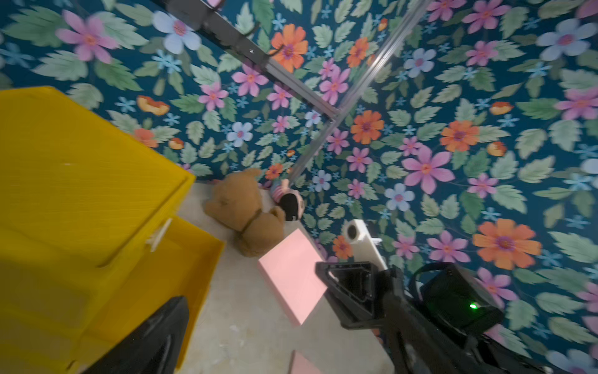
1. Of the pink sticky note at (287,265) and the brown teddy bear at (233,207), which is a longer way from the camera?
The brown teddy bear is farther.
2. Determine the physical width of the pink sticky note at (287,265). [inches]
Roughly 2.2 in.
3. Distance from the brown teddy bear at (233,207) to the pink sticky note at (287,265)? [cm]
Approximately 34.1 cm.
